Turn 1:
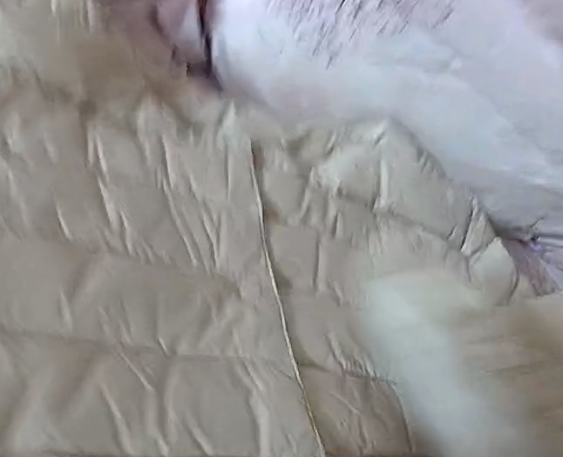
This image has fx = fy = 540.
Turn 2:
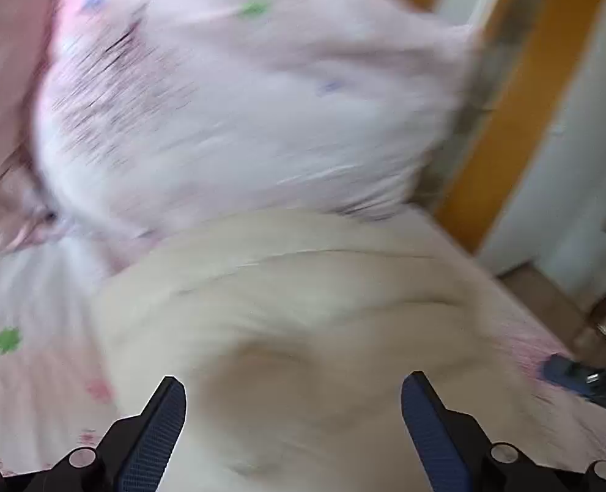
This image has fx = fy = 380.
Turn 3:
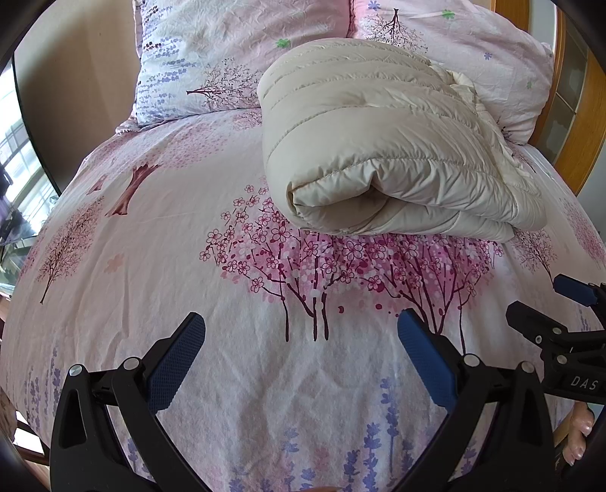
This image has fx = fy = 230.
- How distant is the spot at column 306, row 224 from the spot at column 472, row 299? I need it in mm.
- 136mm
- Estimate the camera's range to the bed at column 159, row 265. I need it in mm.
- 157mm
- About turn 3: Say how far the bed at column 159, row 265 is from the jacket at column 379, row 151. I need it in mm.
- 169mm
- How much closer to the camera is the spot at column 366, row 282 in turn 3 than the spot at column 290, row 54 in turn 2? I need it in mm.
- 154mm
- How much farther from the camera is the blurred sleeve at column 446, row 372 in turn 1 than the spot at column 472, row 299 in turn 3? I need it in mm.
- 115mm
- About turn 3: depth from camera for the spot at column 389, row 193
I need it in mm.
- 120mm
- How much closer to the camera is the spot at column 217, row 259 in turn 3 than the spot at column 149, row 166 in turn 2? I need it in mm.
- 147mm
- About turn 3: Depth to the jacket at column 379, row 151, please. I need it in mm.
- 104mm
